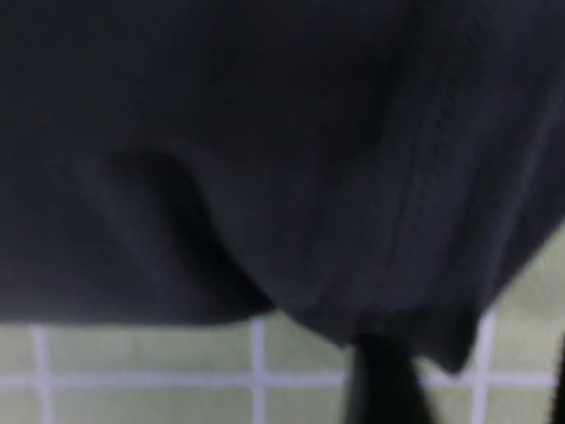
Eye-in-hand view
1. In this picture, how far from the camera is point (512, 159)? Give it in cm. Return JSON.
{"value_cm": 13.3}
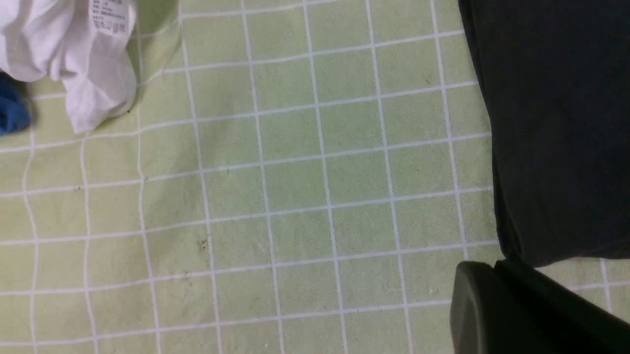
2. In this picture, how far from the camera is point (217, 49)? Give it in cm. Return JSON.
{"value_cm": 33.8}
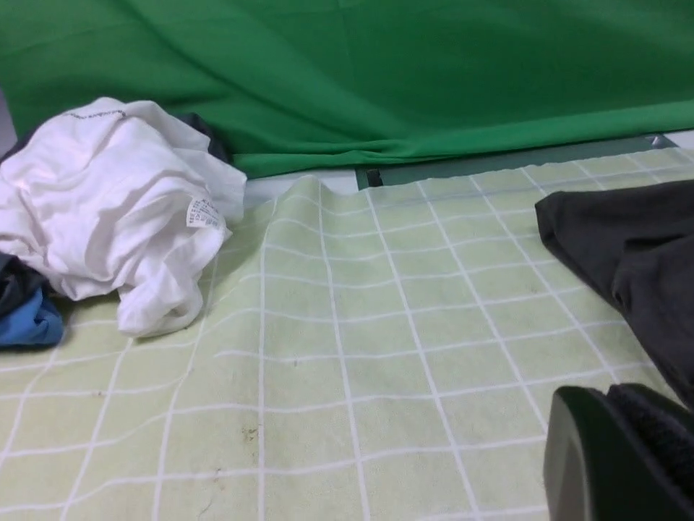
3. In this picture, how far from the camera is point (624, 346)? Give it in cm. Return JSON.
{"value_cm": 37.2}
